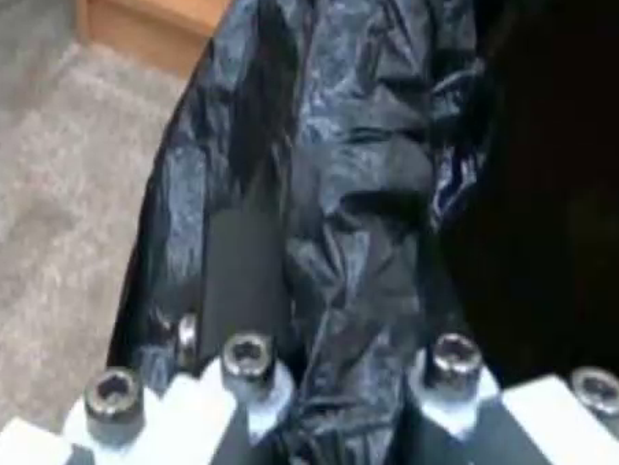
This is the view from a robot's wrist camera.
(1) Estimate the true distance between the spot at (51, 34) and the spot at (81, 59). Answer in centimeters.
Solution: 5.4 centimeters
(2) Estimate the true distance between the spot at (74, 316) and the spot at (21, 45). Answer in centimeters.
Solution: 32.4 centimeters
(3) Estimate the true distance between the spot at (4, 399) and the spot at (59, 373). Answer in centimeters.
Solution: 4.2 centimeters
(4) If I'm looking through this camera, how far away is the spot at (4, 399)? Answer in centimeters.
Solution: 47.8 centimeters
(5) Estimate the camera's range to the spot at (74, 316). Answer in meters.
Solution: 0.534 meters
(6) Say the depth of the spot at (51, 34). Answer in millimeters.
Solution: 756 millimeters
